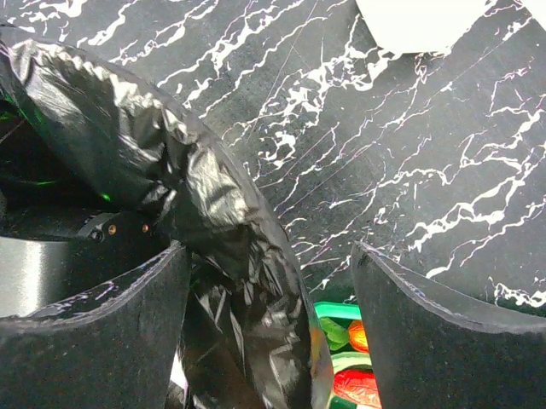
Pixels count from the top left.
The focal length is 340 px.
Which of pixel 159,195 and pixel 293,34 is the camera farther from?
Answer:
In this photo, of pixel 159,195 and pixel 293,34, the more distant one is pixel 293,34.
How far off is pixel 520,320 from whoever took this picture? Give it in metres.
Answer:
The picture puts pixel 520,320 at a depth of 0.065 m.
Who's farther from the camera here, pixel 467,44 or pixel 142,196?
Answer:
Comparing pixel 467,44 with pixel 142,196, the object at greater depth is pixel 467,44.
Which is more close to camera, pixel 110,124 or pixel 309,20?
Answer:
Between pixel 110,124 and pixel 309,20, the lens is nearest to pixel 110,124.
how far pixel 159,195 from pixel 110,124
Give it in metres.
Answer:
The distance from pixel 159,195 to pixel 110,124 is 0.032 m.
